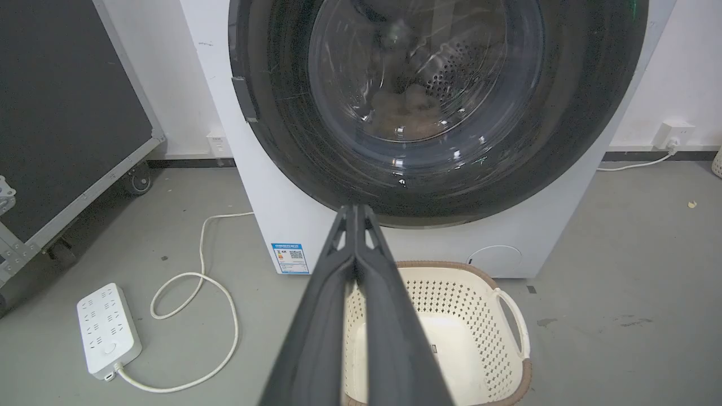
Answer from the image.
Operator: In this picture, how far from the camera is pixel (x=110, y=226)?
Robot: Approx. 93.6 cm
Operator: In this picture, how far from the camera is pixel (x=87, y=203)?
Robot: Approx. 79.4 cm
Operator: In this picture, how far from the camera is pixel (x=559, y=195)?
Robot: Approx. 47.5 cm
